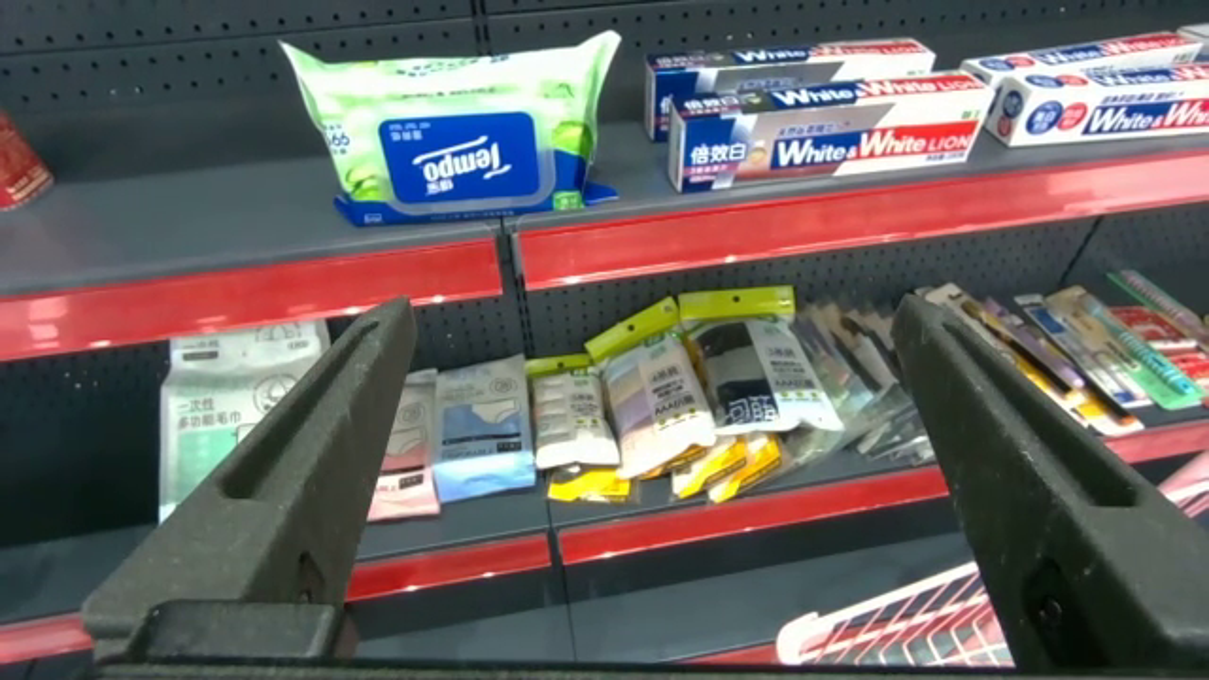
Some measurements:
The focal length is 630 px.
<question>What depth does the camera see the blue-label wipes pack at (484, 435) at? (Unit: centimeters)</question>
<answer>76.6 cm</answer>
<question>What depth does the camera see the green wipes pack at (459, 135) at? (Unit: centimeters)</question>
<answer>39.2 cm</answer>
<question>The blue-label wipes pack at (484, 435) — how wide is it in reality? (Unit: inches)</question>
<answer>4.4 in</answer>
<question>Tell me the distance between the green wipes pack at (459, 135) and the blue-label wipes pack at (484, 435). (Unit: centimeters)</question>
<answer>44.9 cm</answer>
